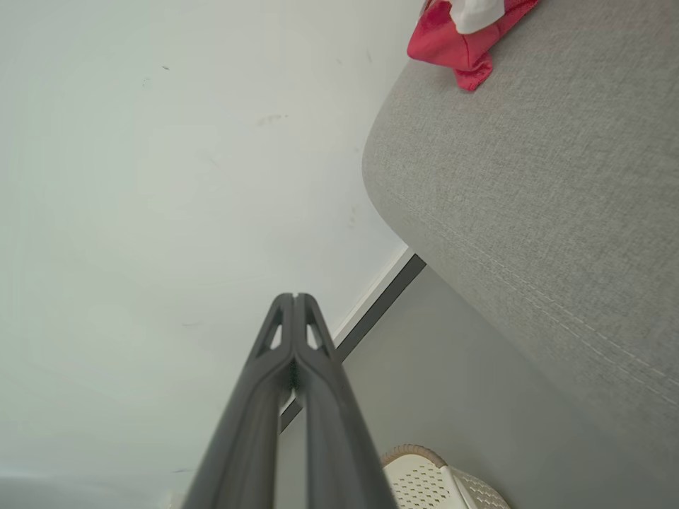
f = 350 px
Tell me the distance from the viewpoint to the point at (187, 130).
21.1 in
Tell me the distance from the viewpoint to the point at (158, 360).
27.5 in
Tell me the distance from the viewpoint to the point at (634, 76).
7.3 in
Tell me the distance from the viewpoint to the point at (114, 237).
22.3 in
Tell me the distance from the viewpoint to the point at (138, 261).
23.5 in
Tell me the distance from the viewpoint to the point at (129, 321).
25.3 in
